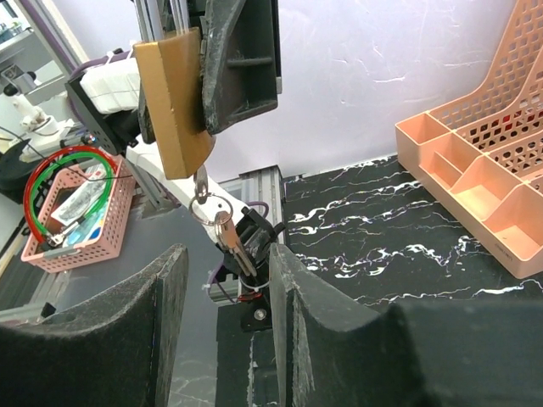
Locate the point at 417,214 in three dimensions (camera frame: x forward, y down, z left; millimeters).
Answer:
(662, 20, -255)

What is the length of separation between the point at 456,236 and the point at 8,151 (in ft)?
5.67

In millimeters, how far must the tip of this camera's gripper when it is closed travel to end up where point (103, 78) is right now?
380

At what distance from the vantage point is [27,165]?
1.36 meters

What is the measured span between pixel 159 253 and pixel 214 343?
0.27 metres

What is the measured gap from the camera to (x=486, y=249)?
57.7 cm

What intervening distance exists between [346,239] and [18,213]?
2609 mm

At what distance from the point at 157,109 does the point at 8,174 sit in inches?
62.38

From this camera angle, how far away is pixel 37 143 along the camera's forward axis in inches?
48.85

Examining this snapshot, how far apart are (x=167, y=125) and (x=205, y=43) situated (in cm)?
4.4

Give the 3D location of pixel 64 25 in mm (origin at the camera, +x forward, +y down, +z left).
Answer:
(639, -322, 374)

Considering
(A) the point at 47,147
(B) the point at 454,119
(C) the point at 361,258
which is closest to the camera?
(C) the point at 361,258

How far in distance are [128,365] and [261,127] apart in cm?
75.7

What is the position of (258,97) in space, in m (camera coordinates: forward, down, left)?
(0.186, -0.053, 0.007)

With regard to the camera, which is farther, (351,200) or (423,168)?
(351,200)

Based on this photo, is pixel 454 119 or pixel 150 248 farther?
pixel 150 248

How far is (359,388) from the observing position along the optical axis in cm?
4.8

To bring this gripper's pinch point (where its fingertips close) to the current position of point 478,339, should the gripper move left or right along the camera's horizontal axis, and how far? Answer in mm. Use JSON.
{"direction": "right", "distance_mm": 36}

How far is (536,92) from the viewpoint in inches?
25.77

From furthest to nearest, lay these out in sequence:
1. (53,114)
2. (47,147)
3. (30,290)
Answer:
(30,290) > (53,114) > (47,147)

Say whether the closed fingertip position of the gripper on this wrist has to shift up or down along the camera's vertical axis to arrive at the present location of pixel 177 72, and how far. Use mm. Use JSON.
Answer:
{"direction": "up", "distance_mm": 62}

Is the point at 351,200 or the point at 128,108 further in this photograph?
the point at 351,200

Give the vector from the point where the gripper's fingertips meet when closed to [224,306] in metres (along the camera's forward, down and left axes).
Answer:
(0.485, 0.160, 0.064)

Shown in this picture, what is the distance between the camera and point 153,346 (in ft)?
0.29

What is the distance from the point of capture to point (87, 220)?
0.82m

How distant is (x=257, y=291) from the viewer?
2.027 feet

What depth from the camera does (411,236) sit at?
0.63 m
